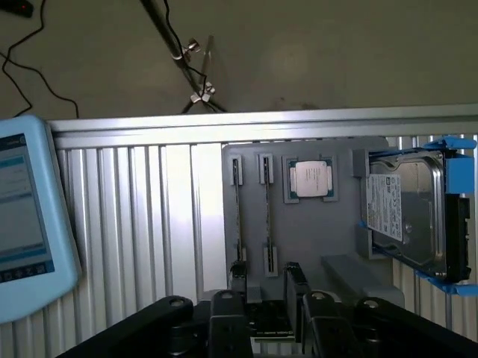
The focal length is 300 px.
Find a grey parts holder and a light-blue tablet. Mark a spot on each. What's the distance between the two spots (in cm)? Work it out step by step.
Grey parts holder: pixel (309, 229), depth: about 36.2 cm
Light-blue tablet: pixel (40, 268), depth: about 33.2 cm
Offset across the image: about 31.6 cm
Depth offset = 36.2 - 33.2 = 3.0 cm
Distance = sqrt(offset across the image^2 + depth offset^2) = sqrt(31.6^2 + 3.0^2) = 31.7 cm
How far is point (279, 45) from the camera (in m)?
1.214
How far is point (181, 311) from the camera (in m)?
0.097
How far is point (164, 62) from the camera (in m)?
1.222
